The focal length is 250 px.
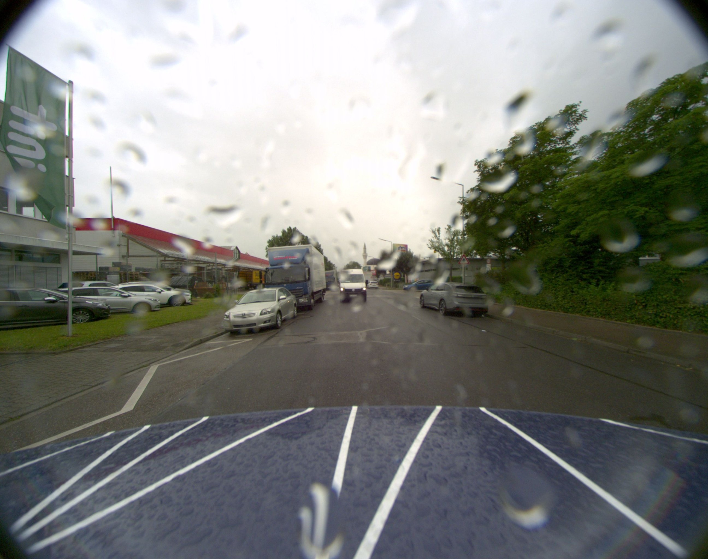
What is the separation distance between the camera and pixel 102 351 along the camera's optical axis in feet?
21.0

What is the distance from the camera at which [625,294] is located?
8.00 meters

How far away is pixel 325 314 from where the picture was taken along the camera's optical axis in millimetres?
12607

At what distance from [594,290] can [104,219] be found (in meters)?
42.1

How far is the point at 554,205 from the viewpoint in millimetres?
11214

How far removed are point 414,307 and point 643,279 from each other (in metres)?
9.20

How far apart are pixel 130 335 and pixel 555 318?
15.3 meters

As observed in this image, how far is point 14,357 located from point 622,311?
16351 mm

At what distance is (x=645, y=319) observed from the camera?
7224 millimetres

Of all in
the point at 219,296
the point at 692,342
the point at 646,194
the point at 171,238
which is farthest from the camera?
the point at 171,238

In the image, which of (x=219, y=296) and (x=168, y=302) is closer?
(x=168, y=302)

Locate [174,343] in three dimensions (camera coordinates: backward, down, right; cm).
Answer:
(-723, 178, -525)

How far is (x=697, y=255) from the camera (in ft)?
21.4

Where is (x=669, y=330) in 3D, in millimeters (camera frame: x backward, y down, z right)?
(-6686, 1305, 8446)

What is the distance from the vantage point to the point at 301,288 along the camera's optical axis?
41.8 feet

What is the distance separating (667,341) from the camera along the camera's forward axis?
640 cm

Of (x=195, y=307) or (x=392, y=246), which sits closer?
(x=195, y=307)

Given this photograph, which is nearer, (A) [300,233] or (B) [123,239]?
(B) [123,239]

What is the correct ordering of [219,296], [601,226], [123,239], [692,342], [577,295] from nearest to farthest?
[692,342] < [601,226] < [577,295] < [219,296] < [123,239]

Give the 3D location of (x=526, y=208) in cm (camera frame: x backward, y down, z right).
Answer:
(-1228, -364, 844)

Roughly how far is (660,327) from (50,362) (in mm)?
15244

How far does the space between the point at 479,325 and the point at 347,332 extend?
5.32 metres

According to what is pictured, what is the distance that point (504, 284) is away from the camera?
1683 cm
